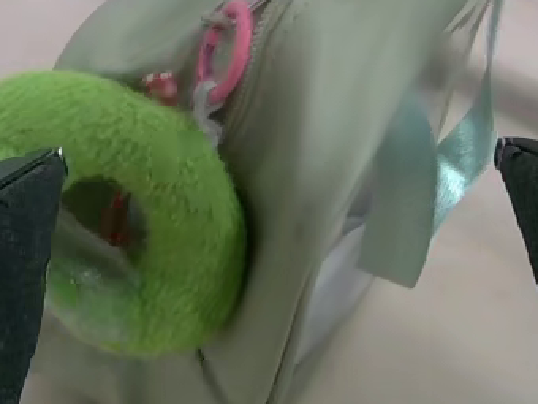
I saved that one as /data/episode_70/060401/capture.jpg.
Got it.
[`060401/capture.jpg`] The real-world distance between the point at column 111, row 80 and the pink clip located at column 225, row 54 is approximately 27 mm.
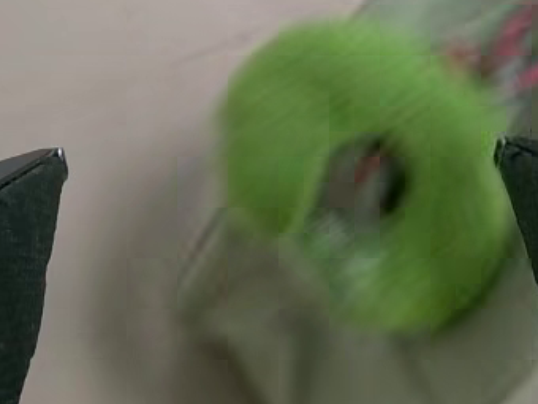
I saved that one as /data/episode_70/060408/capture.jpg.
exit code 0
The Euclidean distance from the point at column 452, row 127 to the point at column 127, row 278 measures 157 mm.
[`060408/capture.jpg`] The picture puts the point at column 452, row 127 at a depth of 121 mm.
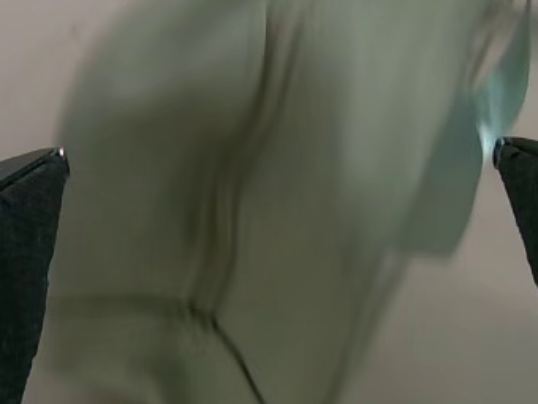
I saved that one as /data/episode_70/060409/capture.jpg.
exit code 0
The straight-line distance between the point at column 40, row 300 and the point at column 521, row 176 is 75 mm.
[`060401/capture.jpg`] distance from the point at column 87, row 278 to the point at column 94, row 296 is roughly 4 mm
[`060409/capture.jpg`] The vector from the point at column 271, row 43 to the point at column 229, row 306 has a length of 71 mm.
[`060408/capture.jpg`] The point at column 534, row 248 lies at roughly 96 mm from the camera.
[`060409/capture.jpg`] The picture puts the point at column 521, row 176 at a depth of 101 mm.
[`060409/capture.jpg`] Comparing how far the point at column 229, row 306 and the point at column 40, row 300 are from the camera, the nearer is the point at column 40, row 300.
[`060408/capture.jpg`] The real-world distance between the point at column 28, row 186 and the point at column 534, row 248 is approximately 74 mm.
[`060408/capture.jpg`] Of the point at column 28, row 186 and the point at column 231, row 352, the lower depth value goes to the point at column 28, row 186.
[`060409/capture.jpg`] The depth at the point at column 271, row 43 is 115 mm.
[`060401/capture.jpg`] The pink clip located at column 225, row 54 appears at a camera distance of 137 mm.
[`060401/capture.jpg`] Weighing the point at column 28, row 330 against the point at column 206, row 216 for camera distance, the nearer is the point at column 28, row 330.
